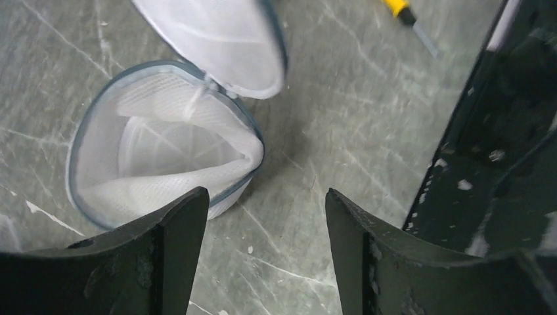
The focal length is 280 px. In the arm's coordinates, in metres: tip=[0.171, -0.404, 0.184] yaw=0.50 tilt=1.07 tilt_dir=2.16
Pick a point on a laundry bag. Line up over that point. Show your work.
Laundry bag: at (169, 138)
Going straight down, the gripper lands at: (295, 201)
Error right in the image ≈ -0.155 m
Error up in the image ≈ 0.075 m
Image right, in the arm's axes = (cos(yaw), sin(yaw)) = (cos(0.50), sin(0.50)) = (0.878, 0.479)
Image up, in the arm's axes = (-sin(yaw), cos(yaw)) = (-0.479, 0.878)
Move = error right × image right + error up × image up = -0.155 × (0.878, 0.479) + 0.075 × (-0.479, 0.878) = (-0.172, -0.008) m
New position = tip + move = (0.171, -0.404) + (-0.172, -0.008) = (-0.001, -0.412) m
Length of the move = √((-0.172)² + (-0.008)²) = 0.172 m
Lined up before moving (within 0.02 m)? 0.172 ≥ 0.02, so no
